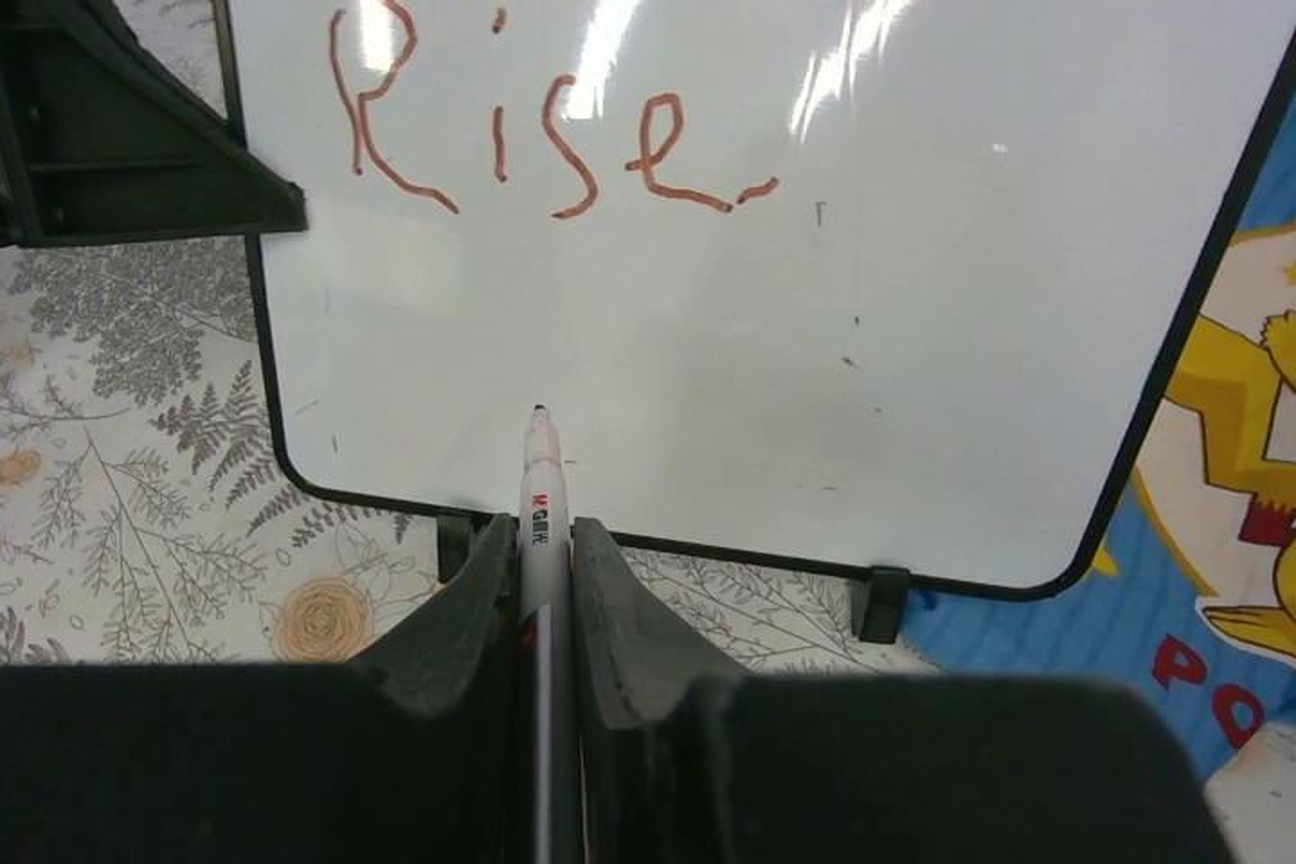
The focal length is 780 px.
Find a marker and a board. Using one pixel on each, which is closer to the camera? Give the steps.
Marker: at (555, 796), depth ~ 8.8 cm
Board: at (792, 233), depth ~ 23.2 cm
Comparison: 8.8 < 23.2
Answer: marker
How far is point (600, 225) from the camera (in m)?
0.244
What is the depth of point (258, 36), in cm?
24.2
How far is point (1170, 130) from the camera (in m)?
0.200
